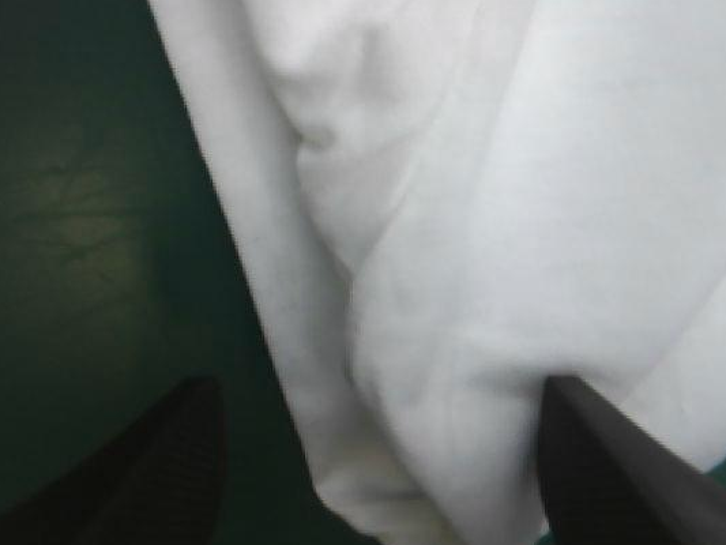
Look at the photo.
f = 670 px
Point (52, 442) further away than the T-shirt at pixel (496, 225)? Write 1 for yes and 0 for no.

1

